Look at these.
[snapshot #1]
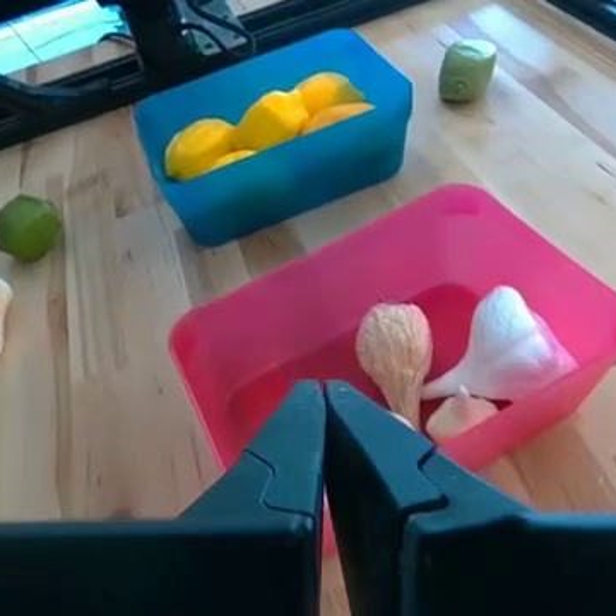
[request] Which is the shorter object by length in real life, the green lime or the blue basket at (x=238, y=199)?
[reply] the green lime
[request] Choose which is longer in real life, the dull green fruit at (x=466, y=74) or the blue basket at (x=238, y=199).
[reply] the blue basket
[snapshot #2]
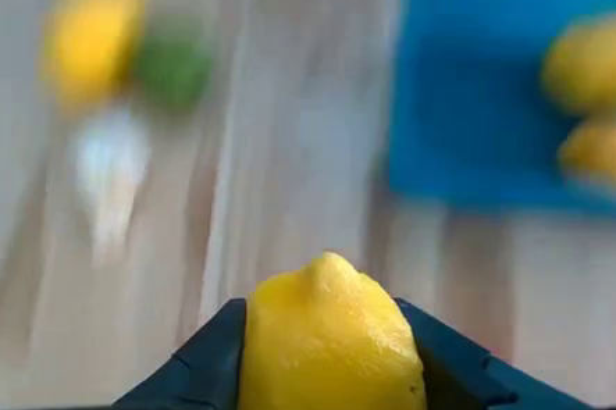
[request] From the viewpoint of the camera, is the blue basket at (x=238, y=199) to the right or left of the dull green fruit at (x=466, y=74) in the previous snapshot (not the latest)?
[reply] left
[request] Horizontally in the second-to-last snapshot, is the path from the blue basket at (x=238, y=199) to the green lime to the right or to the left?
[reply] left
